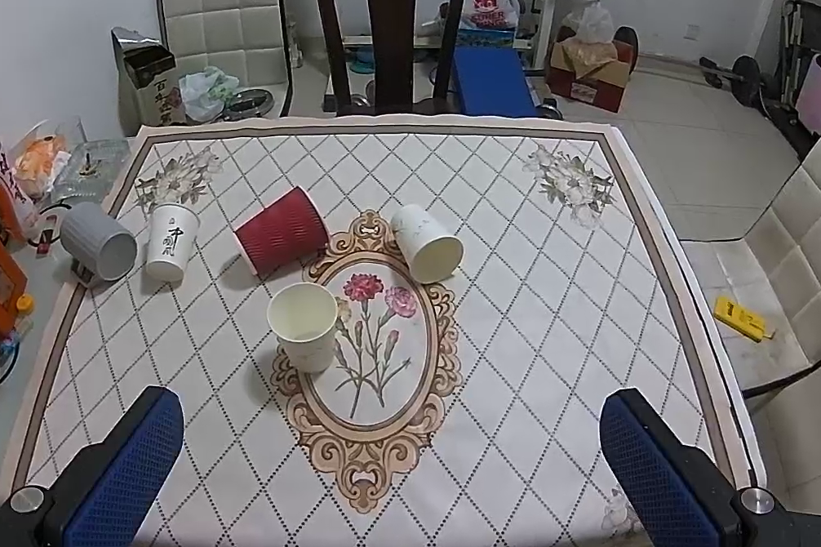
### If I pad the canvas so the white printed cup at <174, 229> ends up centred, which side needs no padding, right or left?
right

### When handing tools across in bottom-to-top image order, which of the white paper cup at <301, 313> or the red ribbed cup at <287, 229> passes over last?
the red ribbed cup

